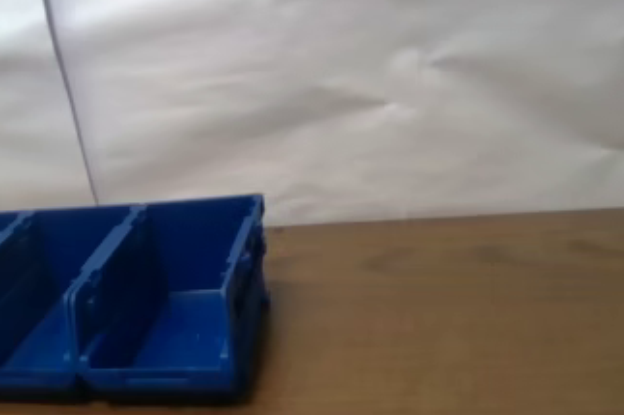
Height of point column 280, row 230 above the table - 0 centimetres.
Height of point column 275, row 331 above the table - 0 centimetres.
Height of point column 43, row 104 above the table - 14 centimetres.
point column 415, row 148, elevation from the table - 7 centimetres.
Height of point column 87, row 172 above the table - 7 centimetres.
